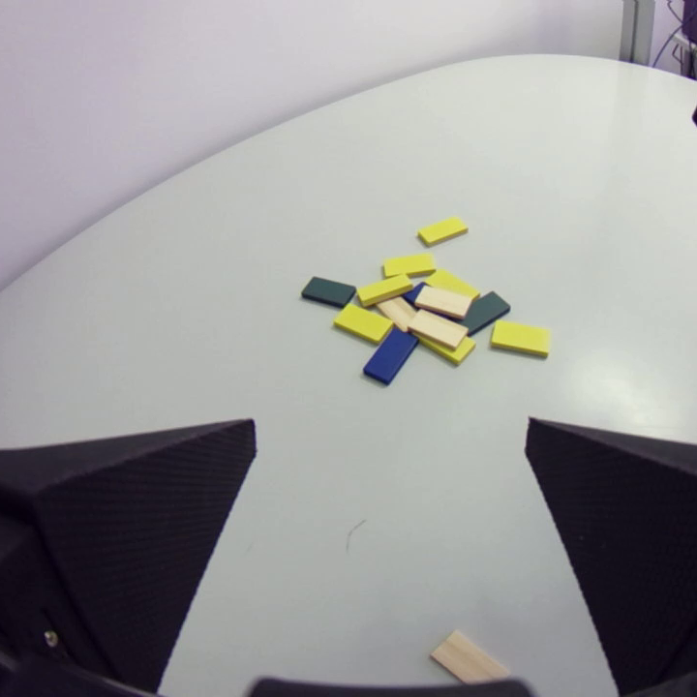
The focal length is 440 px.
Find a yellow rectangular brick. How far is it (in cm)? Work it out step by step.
Position in the image: (387, 288)
Edge pixels: (359, 298), (410, 280)
Size in the image = sqrt((410 - 359)**2 + (298 - 280)**2) = 54 px
Real size ~ 4.2 cm
Distance from the camera = focal length * real size / size in the image = 440 * 4.2 / 54 = 34.2 cm
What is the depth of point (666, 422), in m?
0.246
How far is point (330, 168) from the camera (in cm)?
50.3
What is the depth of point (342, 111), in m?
0.627
